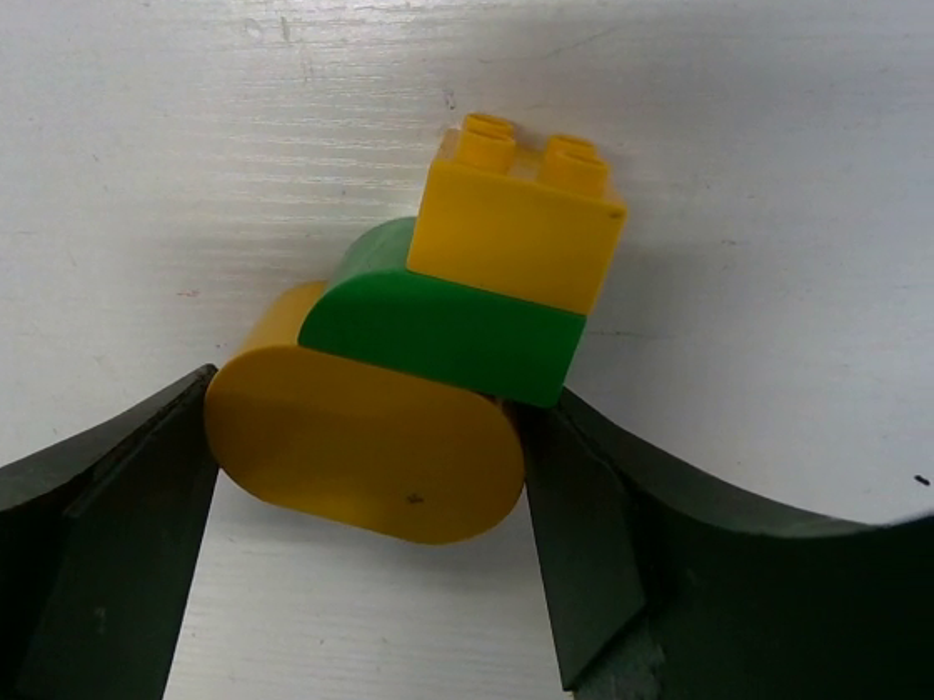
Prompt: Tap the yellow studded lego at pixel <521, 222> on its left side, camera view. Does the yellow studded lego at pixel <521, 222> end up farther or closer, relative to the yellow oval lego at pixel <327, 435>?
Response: farther

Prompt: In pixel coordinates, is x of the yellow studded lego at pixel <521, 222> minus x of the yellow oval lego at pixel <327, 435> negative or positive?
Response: positive

